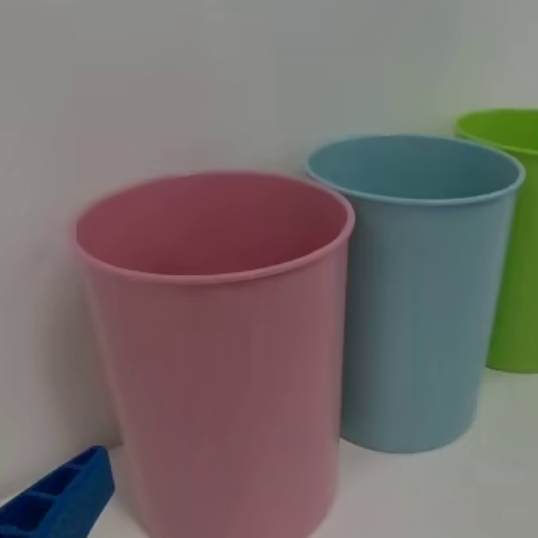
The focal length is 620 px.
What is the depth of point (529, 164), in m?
0.499
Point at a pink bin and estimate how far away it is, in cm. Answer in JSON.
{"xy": [219, 333], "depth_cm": 31.8}
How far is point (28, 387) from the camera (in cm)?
43.9
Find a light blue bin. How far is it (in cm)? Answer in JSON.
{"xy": [429, 243], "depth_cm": 40.9}
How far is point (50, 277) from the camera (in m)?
0.418
